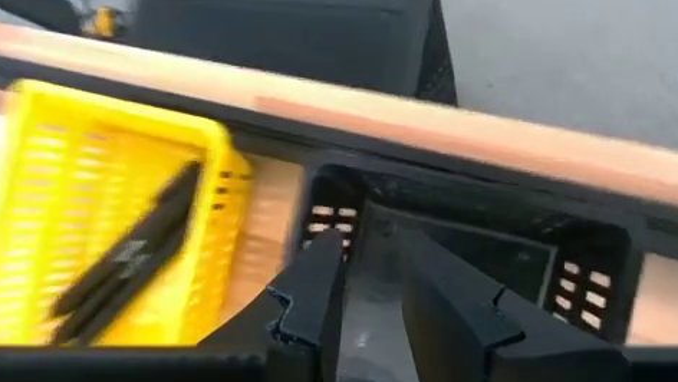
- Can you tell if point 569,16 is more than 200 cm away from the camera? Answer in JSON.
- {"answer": false}
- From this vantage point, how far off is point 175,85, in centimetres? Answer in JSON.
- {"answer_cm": 26}
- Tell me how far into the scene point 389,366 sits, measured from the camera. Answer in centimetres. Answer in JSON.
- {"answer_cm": 22}
